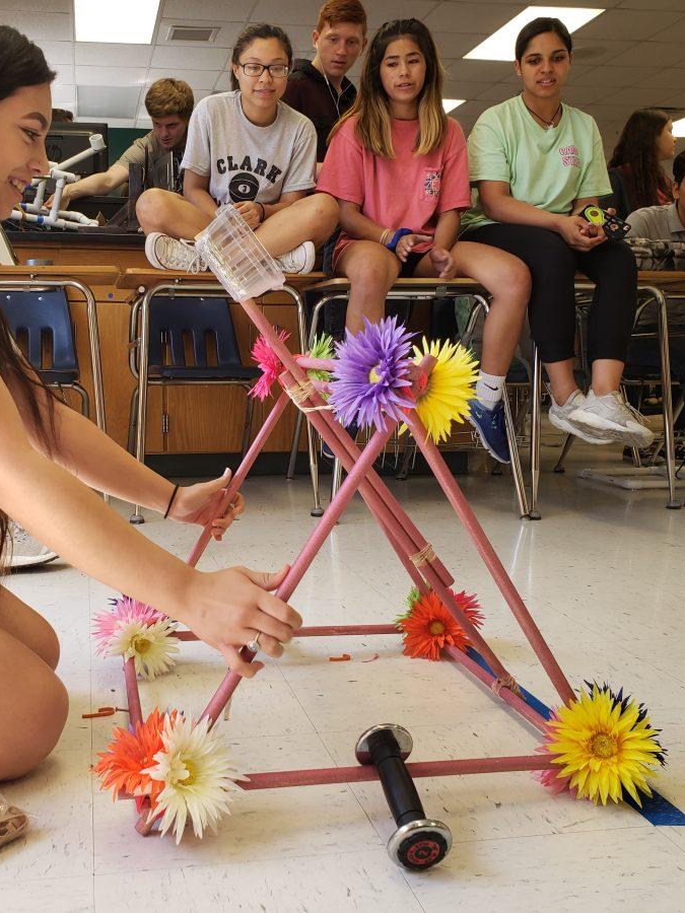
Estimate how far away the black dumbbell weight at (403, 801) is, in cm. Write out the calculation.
Edge pixels: (371, 727), (429, 869)
Real span ≈ 14.8 cm
Apparent span = √((429 - 371)² + (869 - 727)²) = 153 px
Focal length ≈ 910 px
Distance from the camera = focal length · real span / apparent span = 910 · 14.8 / 153 = 88.0 cm
